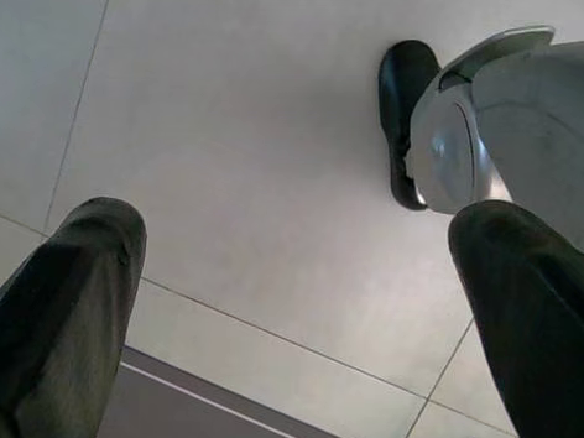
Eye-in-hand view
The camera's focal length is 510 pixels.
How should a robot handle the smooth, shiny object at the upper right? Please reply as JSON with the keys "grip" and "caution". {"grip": "close slowly with gentle, even pressure", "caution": "the smooth surface may slip or scratch"}
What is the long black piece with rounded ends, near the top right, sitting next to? It is right next to a shiny silver-grey object with curved surfaces.
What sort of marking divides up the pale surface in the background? thin dark straight lines
How far away does pixel (241,434) sit from the point where this was shot? ~27 in
the depth at pixel (182,201)? ~25 in
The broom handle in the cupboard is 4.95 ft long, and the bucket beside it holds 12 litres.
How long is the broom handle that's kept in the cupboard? The broom handle is 4.95 ft long.
In terms of distance from the camera, does the floor tiles at (244,87) exceed pixel (126,255)? Answer yes or no. yes
